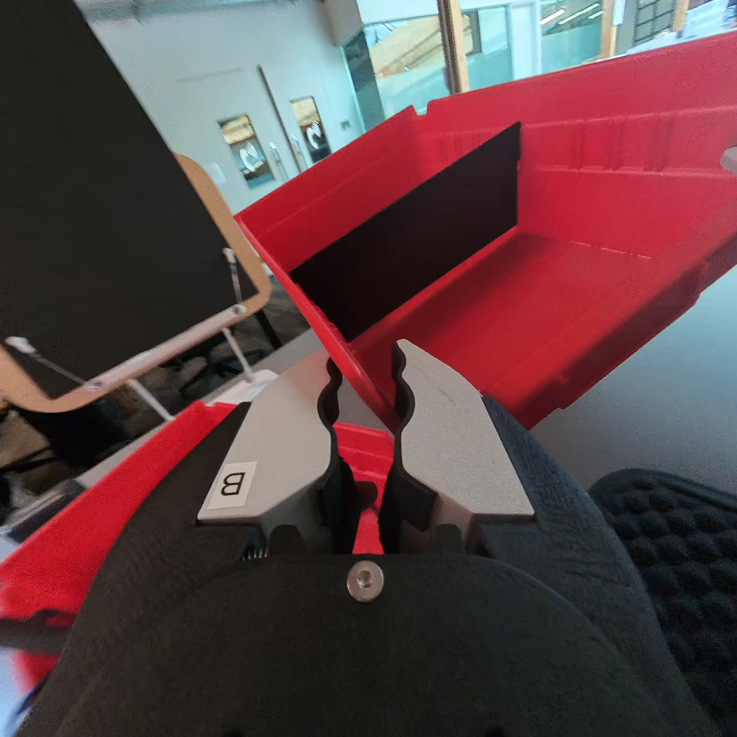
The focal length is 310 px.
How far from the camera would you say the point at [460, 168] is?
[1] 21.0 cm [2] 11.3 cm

1

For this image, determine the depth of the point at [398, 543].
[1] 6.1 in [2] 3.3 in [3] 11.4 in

1

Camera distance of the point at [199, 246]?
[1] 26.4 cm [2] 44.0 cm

2

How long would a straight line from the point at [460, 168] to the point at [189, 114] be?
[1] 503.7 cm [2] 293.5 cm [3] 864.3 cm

1

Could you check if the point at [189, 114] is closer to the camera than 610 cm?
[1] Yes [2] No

1

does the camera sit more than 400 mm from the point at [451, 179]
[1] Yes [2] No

2

